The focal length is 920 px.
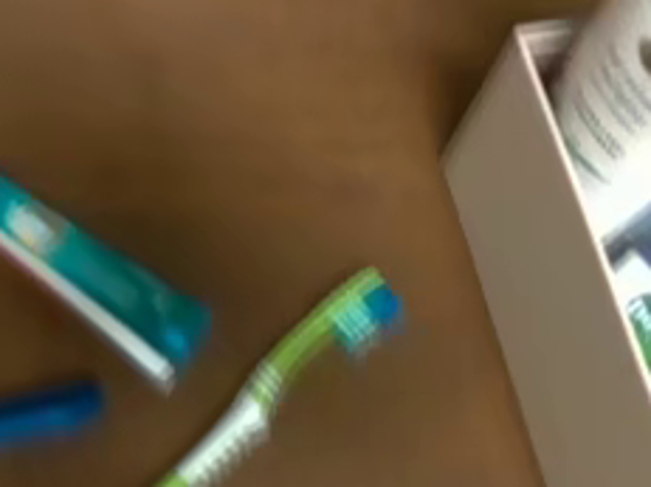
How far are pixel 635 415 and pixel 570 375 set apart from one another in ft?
0.121

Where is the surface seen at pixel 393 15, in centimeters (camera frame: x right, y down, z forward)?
(2.9, -10.2, 41.4)

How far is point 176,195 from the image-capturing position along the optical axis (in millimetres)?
361

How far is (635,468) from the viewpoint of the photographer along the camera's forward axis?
0.893 feet

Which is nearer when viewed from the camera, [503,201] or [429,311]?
[503,201]

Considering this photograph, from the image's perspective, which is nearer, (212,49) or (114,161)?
(114,161)

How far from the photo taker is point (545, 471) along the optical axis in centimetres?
33.4

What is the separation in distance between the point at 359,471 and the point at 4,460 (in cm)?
12.5

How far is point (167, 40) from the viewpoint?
0.390 metres

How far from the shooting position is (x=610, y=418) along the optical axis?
0.282 meters

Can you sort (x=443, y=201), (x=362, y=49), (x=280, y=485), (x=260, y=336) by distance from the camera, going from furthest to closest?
(x=362, y=49)
(x=443, y=201)
(x=260, y=336)
(x=280, y=485)

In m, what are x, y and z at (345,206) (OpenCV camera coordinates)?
(0.007, -0.015, 0.371)

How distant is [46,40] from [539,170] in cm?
21.2

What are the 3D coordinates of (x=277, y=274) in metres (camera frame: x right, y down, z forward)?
(-0.019, 0.012, 0.355)

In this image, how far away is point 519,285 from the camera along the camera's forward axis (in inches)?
12.99

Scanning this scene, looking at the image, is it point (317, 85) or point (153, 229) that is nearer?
point (153, 229)

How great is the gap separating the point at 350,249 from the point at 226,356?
0.066 metres

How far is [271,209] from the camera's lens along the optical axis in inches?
14.37

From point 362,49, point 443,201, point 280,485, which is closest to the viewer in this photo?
point 280,485

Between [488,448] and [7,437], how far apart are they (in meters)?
0.173

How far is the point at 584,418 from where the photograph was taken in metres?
0.299

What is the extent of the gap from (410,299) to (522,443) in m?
0.068

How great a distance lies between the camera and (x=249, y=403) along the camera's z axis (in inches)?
12.75
